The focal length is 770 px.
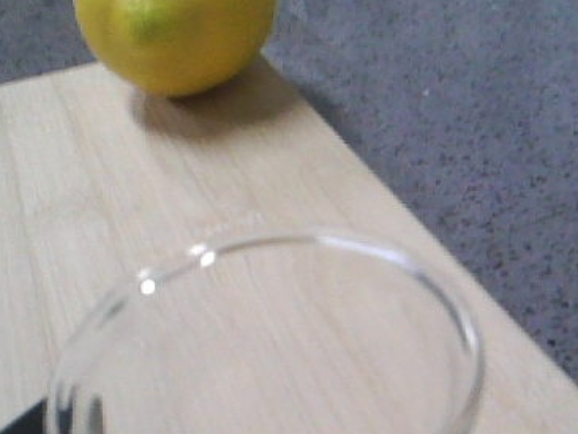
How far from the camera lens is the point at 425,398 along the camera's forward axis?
0.155 m

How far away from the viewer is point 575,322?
0.192 m

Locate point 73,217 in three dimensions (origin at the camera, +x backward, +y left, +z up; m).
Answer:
(-0.227, 0.061, 0.000)

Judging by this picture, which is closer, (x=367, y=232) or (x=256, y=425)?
(x=256, y=425)

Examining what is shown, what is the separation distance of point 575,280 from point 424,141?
0.089m

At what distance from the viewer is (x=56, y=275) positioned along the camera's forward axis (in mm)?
207

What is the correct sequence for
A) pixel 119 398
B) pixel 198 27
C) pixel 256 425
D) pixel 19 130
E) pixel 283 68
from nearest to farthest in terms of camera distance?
1. pixel 119 398
2. pixel 256 425
3. pixel 198 27
4. pixel 19 130
5. pixel 283 68

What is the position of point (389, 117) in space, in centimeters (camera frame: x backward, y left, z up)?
(-29.5, -3.8, 3.8)

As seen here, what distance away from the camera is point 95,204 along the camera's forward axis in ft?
0.757

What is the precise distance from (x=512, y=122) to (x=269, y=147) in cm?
9.7

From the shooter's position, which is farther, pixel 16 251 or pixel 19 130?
pixel 19 130

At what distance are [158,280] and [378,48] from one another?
0.874ft

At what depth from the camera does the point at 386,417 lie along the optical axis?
0.503 ft

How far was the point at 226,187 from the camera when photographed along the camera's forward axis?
230 millimetres

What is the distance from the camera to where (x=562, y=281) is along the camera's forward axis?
20.5 centimetres

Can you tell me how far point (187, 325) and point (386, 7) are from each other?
0.998ft

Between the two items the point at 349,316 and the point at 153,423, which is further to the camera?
the point at 349,316

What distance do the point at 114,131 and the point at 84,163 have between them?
1.9cm

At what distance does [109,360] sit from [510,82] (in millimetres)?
251

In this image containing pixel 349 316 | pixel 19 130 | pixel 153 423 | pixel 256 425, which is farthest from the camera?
pixel 19 130

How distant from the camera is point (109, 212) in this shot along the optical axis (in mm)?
227

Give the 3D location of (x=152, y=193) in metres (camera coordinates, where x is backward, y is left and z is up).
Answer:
(-0.232, 0.040, 0.007)

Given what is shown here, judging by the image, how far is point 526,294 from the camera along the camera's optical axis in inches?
7.98
